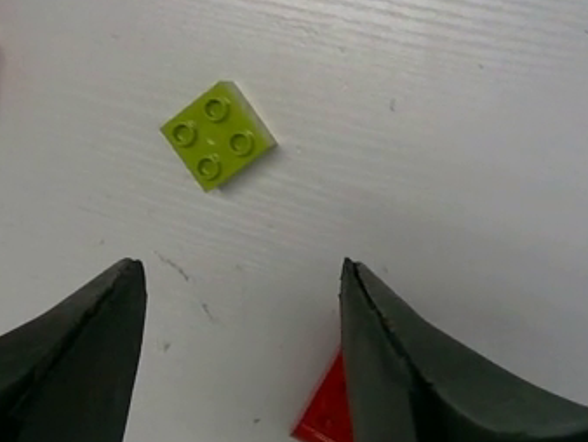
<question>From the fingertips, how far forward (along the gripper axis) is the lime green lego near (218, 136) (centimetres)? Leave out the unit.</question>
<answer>10.4</answer>
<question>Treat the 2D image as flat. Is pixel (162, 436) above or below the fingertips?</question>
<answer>below</answer>
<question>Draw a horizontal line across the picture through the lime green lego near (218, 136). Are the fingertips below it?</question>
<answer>yes</answer>
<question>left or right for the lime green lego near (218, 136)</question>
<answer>left</answer>
